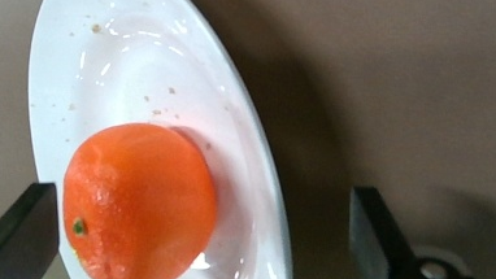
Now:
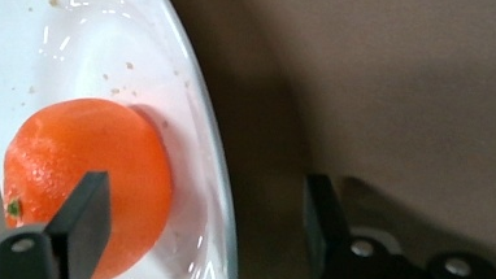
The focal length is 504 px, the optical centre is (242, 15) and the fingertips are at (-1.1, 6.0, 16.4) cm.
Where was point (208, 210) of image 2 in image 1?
[256, 222]
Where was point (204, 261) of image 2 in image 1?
[252, 269]
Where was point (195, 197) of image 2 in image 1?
[240, 211]
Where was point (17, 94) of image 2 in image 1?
[57, 110]
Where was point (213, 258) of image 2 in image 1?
[263, 266]
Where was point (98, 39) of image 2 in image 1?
[139, 65]
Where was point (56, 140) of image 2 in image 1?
[117, 168]
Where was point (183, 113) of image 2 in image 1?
[228, 137]
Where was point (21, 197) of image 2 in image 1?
[86, 219]
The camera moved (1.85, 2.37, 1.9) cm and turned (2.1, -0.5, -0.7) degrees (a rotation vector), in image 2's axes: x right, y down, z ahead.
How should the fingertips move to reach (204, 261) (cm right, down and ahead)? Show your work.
Same point in image 1: (252, 269)
Lens distortion: small
Without the rotation = (252, 269) rotated by (-2.1, 0.5, 0.7) degrees = (253, 293)
Disparity in x = 253 − 204 = 49 px
Pixels from centre = 253 − 242 = 11 px
Depth = (focal length × move right − pixels from centre × move ahead) / disparity = (504 × 1.85 − 11 × 1.9) / 49 = (932.4 − 20.9) / 49 = 911.5 / 49 = 18.6 cm
Right of the camera = (x − centre x) × depth / focal length = (204 − 242) × 18.6 / 504 = -1.4 cm
Down from the camera = (y − centre y) × depth / focal length = (261 − 15) × 18.6 / 504 = 9.1 cm
Offset = (right, down, depth) − fingertips = (-1.4, 9.1, 18.6) − (-1.1, 6.0, 16.4) = (-0.3, 3.1, 2.2) cm
Between the fingers? no
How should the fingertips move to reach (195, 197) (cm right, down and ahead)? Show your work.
Same point in image 1: (240, 211)
Lens distortion: small
Without the rotation = (240, 211) rotated by (-2.1, 0.5, 0.7) degrees = (242, 233)
Disparity in x = 242 − 195 = 47 px
Pixels from centre = 242 − 242 = 0 px
Depth = (focal length × move right − pixels from centre × move ahead) / disparity = (504 × 1.85 − 0 × 1.9) / 47 = (932.4 − 0) / 47 = 932.4 / 47 = 19.8 cm
Right of the camera = (x − centre x) × depth / focal length = (195 − 242) × 19.8 / 504 = -1.8 cm
Down from the camera = (y − centre y) × depth / focal length = (197 − 15) × 19.8 / 504 = 7.1 cm
Offset = (right, down, depth) − fingertips = (-1.8, 7.1, 19.8) − (-1.1, 6.0, 16.4) = (-0.7, 1.1, 3.4) cm
Between the fingers? no
